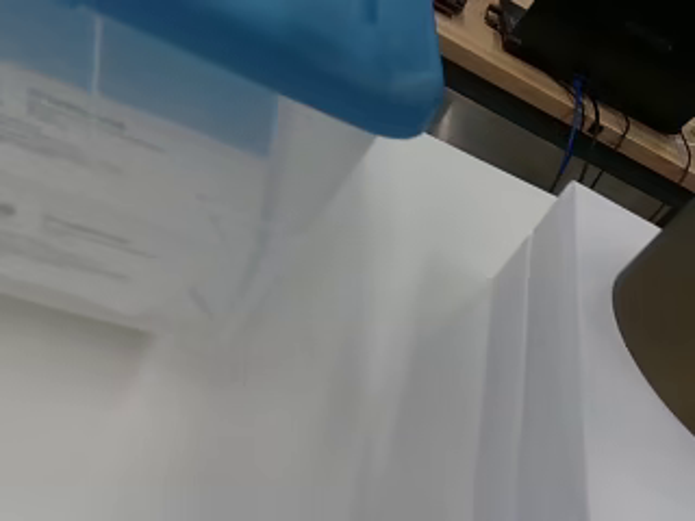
Input: Camera-to-spot at pixel (220, 378) range? Reply in plain English.
Output: 14.0 inches.
Input: Camera-to-spot at pixel (316, 483) range? Reply in plain English.
Output: 13.3 inches.
Input: Camera-to-spot at pixel (598, 480) range? Reply in plain English.
Output: 11.3 inches.
Input: Camera-to-spot at pixel (98, 344) range? Reply in plain English.
Output: 13.3 inches.
Input: Camera-to-spot at pixel (250, 367) range? Reply in plain English.
Output: 14.5 inches.
Input: Camera-to-spot at pixel (159, 20) range? Reply in plain English.
Output: 7.0 inches.
Input: How far is the spot at pixel (598, 480) from the spot at pixel (250, 367)? Reply in plain English.
Output: Roughly 7.3 inches.
